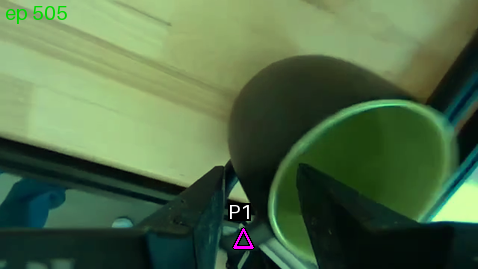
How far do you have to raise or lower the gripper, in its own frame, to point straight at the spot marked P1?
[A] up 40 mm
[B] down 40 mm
B

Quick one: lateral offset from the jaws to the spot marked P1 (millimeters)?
left 8 mm

